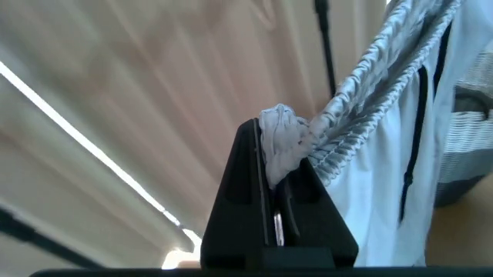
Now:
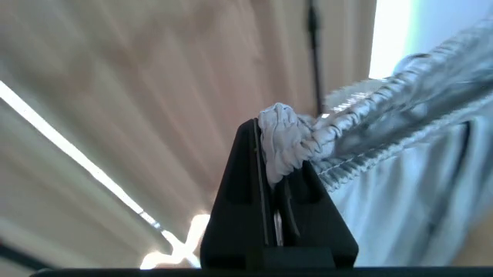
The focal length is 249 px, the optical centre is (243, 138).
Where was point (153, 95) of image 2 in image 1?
[167, 91]
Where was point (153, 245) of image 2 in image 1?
[175, 243]
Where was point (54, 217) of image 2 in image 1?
[80, 216]
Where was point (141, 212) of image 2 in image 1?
[163, 210]
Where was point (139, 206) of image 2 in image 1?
[161, 205]
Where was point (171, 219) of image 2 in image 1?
[191, 217]
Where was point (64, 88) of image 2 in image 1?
[83, 88]
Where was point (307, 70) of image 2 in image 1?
[318, 60]
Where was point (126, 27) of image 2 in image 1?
[139, 26]
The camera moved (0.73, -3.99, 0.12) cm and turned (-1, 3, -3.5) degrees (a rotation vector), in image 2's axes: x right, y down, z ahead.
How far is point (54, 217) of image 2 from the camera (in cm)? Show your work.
Match in image 1: (80, 216)
Lens distortion: small
Corrected for the turn = (80, 216) rotated by (1, -3, 3.5) degrees = (57, 203)
Disparity in y = 203 - 217 = -14 px
Pixels from centre = 203 - 138 = 65 px
Depth = (focal length * move down - pixels from centre * move ahead) / disparity = (249 * (-3.99) - 65 * 0.12) / (-14) = (-993.51 - 7.8) / (-14) = -1001.31 / (-14) = 71.5 cm
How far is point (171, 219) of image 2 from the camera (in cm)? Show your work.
Match in image 1: (191, 217)
Lens distortion: small
Corrected for the turn = (191, 217) rotated by (1, -3, 3.5) degrees = (173, 209)
Disparity in y = 209 - 219 = -10 px
Pixels from centre = 209 - 138 = 71 px
Depth = (focal length * move down - pixels from centre * move ahead) / disparity = (249 * (-3.99) - 71 * 0.12) / (-10) = (-993.51 - 8.52) / (-10) = -1002.03 / (-10) = 100.2 cm
